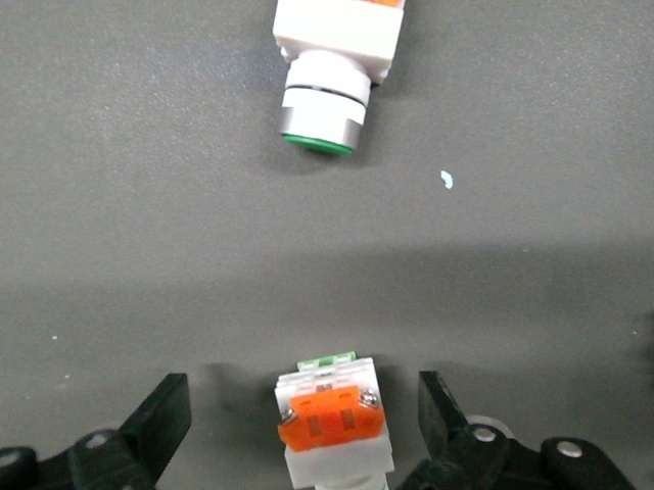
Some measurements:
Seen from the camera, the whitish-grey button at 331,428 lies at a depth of 135 mm.
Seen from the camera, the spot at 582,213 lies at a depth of 151 mm.
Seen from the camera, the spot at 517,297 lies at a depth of 157 mm.
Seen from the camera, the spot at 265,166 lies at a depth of 151 mm.
